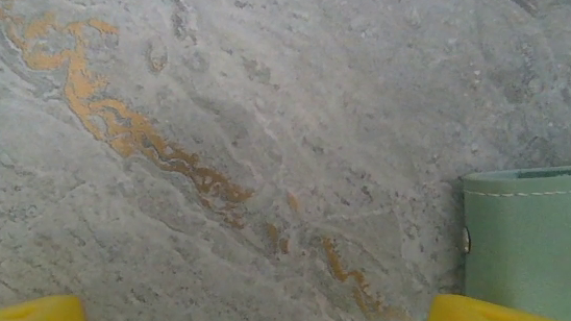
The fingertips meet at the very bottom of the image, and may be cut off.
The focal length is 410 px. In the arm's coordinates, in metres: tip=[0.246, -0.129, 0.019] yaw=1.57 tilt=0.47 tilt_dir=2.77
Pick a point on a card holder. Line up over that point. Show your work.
Card holder: pixel (526, 243)
Where the gripper would land: (249, 306)
Gap right in the image ≈ 0.062 m
Gap up in the image ≈ 0.016 m
Image right, in the arm's axes = (cos(yaw), sin(yaw)) = (cos(1.57), sin(1.57)) = (0.001, 1.000)
Image up, in the arm's axes = (-sin(yaw), cos(yaw)) = (-1.000, 0.001)
Move = gap right · image right + gap up · image up = 0.062 · (0.001, 1.000) + 0.016 · (-1.000, 0.001) = (-0.016, 0.062) m
New position = tip + move = (0.246, -0.129) + (-0.016, 0.062) = (0.230, -0.067) m
Length of the move = √((-0.016)² + 0.062²) = 0.064 m
Lined up to begin with (within 0.02 m)? 0.064 ≥ 0.02, so no
